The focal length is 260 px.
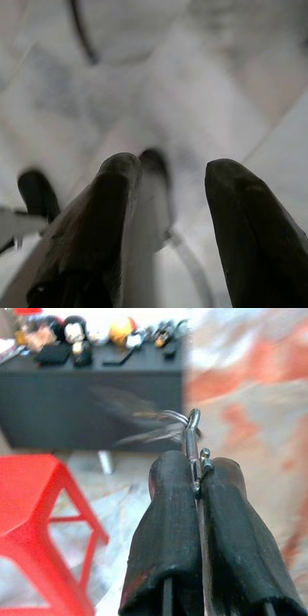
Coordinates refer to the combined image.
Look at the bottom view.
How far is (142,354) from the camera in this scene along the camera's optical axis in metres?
0.944

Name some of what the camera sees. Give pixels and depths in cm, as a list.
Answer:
- keys (188, 439): 12.0 cm

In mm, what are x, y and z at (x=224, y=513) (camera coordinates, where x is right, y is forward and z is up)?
(18, 64, -13)

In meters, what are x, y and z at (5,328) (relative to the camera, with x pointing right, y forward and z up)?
(-0.595, 1.101, 0.541)

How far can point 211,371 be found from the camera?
0.197 meters

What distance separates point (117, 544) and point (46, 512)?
17.34 inches

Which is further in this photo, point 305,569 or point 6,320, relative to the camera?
point 6,320

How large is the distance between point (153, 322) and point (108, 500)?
0.795 m

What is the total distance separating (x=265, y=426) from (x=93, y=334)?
1.053 m

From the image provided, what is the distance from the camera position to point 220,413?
8.53 inches

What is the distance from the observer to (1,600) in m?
0.881

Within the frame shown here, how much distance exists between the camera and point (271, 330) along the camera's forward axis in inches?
6.74

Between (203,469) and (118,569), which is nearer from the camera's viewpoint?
(203,469)

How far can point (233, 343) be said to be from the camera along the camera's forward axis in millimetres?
181

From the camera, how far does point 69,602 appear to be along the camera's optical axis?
2.395 feet

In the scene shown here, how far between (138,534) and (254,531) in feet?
0.097

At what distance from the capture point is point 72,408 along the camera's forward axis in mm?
984

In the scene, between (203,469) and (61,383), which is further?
(61,383)
